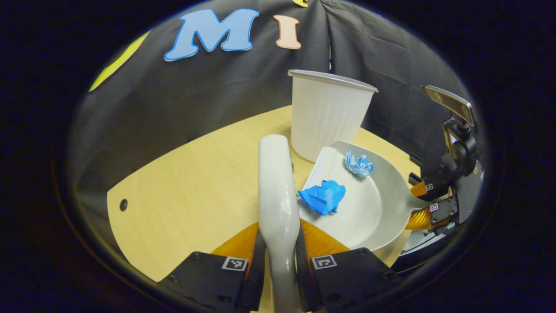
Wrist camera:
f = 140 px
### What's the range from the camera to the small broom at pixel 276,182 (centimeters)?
12.8 cm

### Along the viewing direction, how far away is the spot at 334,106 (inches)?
10.1 in

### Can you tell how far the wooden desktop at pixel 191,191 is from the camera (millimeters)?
290 mm

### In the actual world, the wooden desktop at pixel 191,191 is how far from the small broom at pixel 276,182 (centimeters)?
28.0 cm

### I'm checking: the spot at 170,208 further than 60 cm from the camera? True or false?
false

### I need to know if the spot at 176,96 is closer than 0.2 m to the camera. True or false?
false

